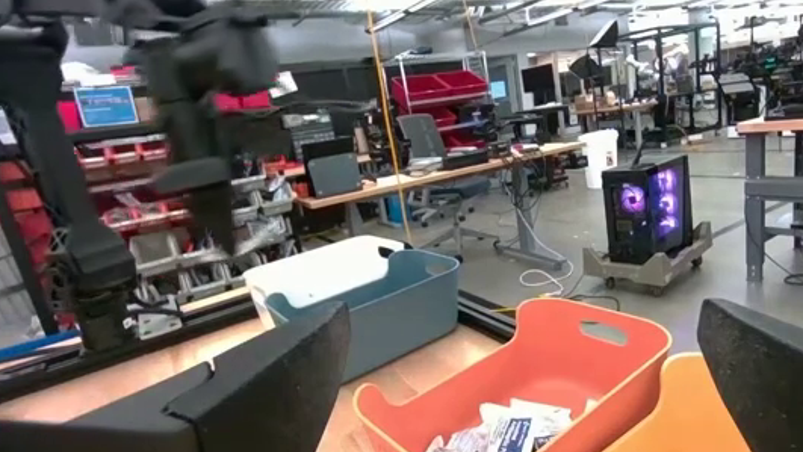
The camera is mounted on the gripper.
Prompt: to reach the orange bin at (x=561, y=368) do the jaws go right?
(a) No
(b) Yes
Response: b

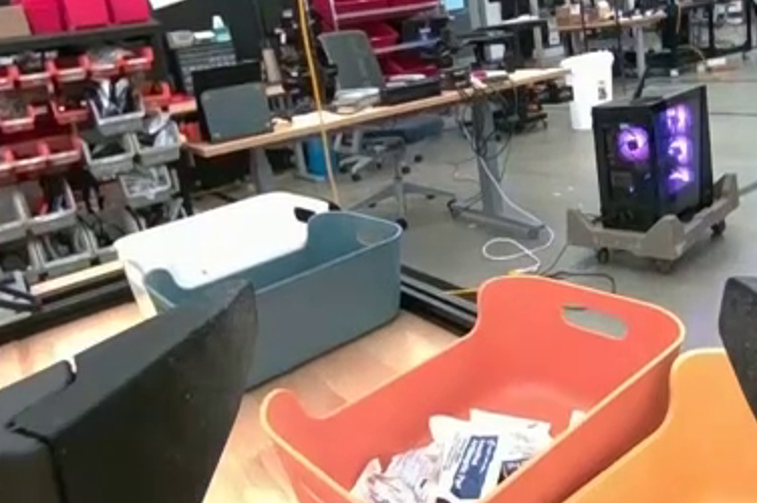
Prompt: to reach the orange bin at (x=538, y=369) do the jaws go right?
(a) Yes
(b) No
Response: a

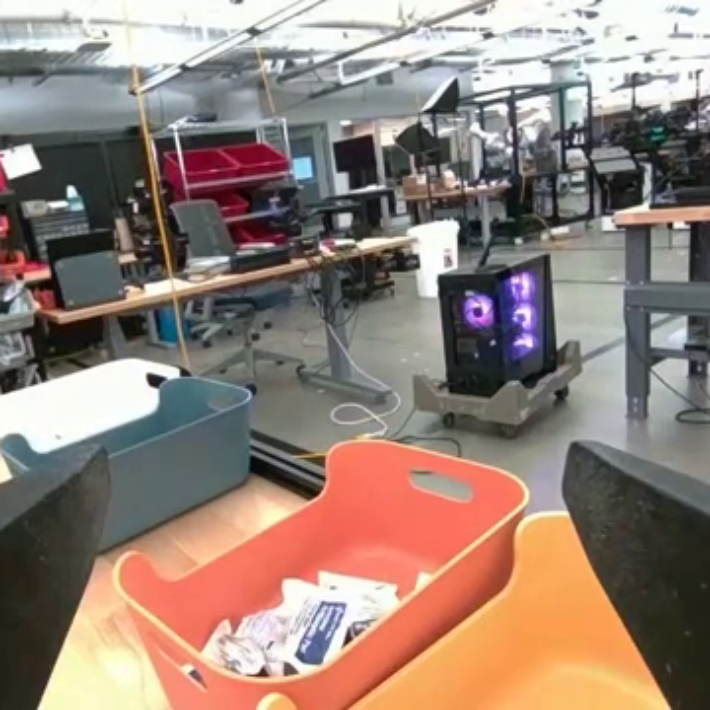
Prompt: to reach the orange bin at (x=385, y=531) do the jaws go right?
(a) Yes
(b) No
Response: a

